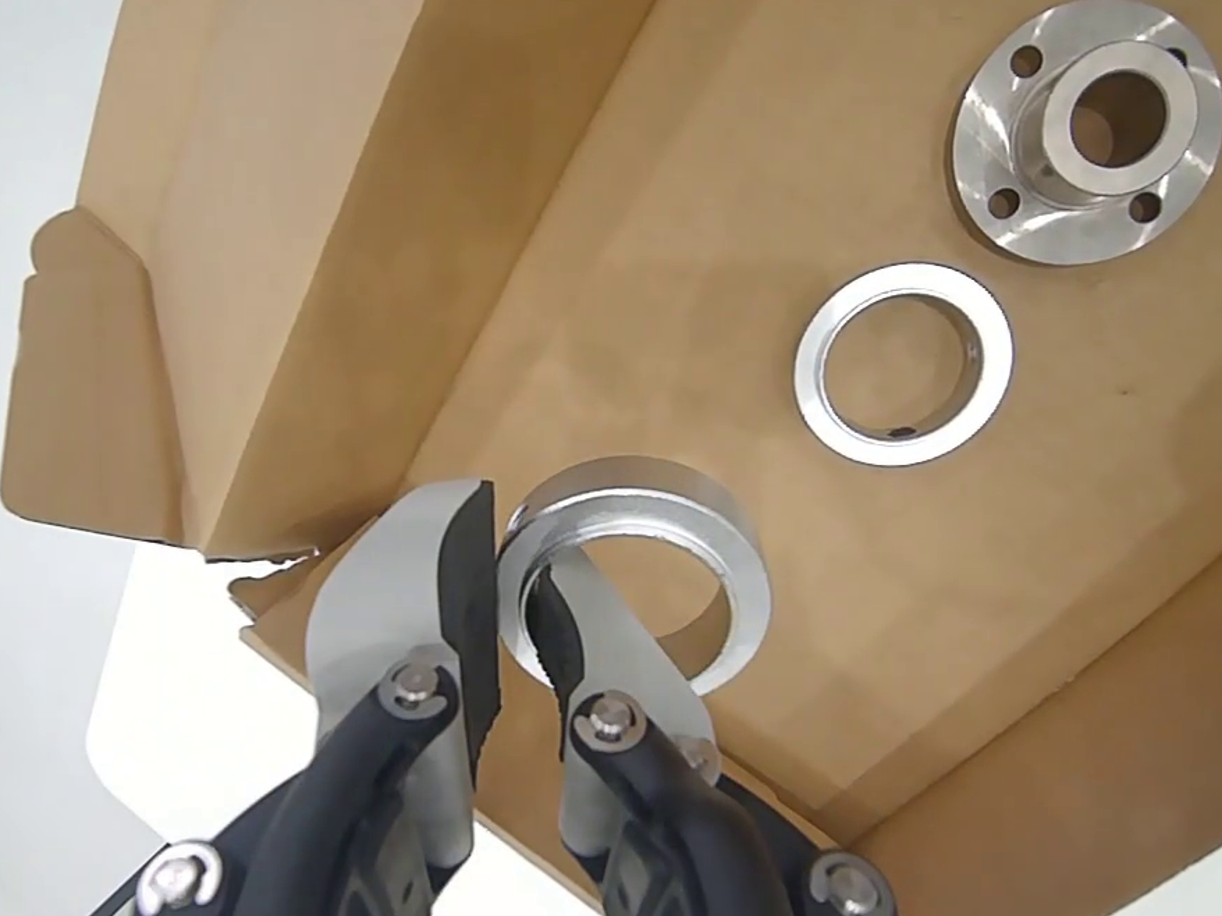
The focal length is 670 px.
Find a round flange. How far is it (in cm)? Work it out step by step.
Pixel: (1089, 128)
Edges: (1087, 0), (1087, 262)
Span in the image = 262 - 0 = 262 px
Actual span ≈ 5.6 cm
Depth = focal length × actual span / span in the image = 670 × 5.6 / 262 = 14.3 cm
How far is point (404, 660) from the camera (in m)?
0.084
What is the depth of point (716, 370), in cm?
18.9
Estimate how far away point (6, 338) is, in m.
1.237
